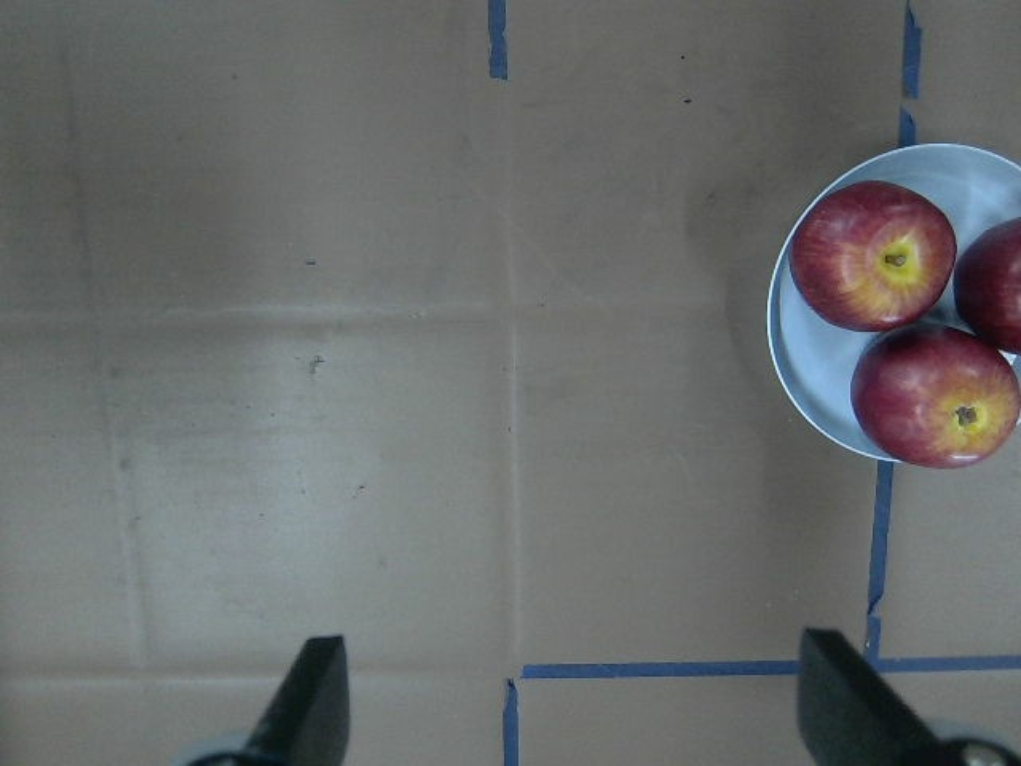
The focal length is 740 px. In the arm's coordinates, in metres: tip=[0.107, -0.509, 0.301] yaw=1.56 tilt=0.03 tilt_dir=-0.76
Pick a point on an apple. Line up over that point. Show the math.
Apple: at (873, 251)
Where the gripper would land: (543, 423)
Offset right in the picture: about 0.166 m
Offset up in the picture: about 0.098 m
Picture right, in the arm's axes = (cos(yaw), sin(yaw)) = (cos(1.56), sin(1.56)) = (0.011, 1.000)
Picture up, in the arm's axes = (-sin(yaw), cos(yaw)) = (-1.000, 0.011)
Move = offset right * picture right + offset up * picture up = 0.166 * (0.011, 1.000) + 0.098 * (-1.000, 0.011) = (-0.096, 0.167) m
Goal = tip + move = (0.107, -0.509) + (-0.096, 0.167) = (0.011, -0.342) m
Length of the move = sqrt((-0.096)^2 + 0.167^2) = 0.193 m
Lined up already (within 0.02 m)? 0.193 >= 0.02, so no
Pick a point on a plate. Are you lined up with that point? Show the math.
Plate: at (969, 182)
Where the gripper would land: (543, 423)
Offset right in the picture: about 0.248 m
Offset up in the picture: about 0.140 m
Picture right, in the arm's axes = (cos(yaw), sin(yaw)) = (cos(1.56), sin(1.56)) = (0.011, 1.000)
Picture up, in the arm's axes = (-sin(yaw), cos(yaw)) = (-1.000, 0.011)
Move = offset right * picture right + offset up * picture up = 0.248 * (0.011, 1.000) + 0.140 * (-1.000, 0.011) = (-0.137, 0.250) m
Goal = tip + move = (0.107, -0.509) + (-0.137, 0.250) = (-0.030, -0.259) m
Length of the move = sqrt((-0.137)^2 + 0.250^2) = 0.285 m
Lined up (within 0.02 m)? 0.285 >= 0.02, so no
